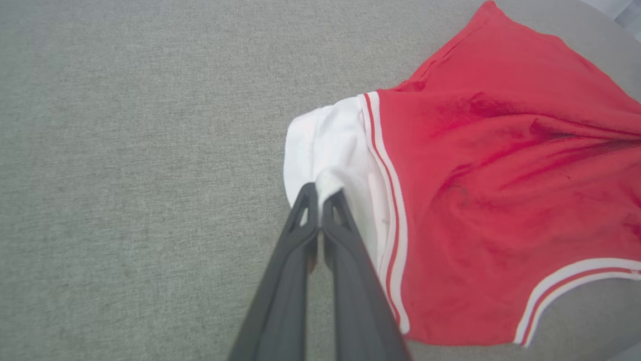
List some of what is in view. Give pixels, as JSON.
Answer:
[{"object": "white sleeve", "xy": [332, 141]}]

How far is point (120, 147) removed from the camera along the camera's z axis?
183 millimetres

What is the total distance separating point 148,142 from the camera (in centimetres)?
18.7

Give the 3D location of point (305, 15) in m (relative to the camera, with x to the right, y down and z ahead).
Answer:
(-0.016, -0.176, 0.280)

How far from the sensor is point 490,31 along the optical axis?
0.966ft

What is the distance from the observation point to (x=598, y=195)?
210 mm

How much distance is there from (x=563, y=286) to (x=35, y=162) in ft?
1.23

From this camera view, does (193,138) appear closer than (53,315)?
No

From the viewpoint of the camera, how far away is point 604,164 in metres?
0.21

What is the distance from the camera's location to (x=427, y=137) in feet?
0.67

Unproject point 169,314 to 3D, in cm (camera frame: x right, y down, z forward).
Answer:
(-8.2, 7.3, 15.0)

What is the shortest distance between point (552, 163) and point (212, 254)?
26.7 cm

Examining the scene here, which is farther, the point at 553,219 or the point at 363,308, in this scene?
the point at 553,219

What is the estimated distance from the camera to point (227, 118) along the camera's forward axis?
203 millimetres

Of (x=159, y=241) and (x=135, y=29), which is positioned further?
(x=135, y=29)

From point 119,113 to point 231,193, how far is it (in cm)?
10.6

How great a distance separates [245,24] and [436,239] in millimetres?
258

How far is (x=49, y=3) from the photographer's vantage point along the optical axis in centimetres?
25.7
